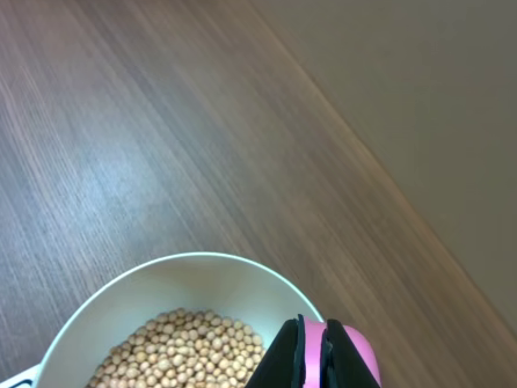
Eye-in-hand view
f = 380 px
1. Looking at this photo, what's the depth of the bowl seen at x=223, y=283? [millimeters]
about 268 mm
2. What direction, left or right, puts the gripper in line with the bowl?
left
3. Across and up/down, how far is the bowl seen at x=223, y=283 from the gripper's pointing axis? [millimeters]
66 mm left / 94 mm down
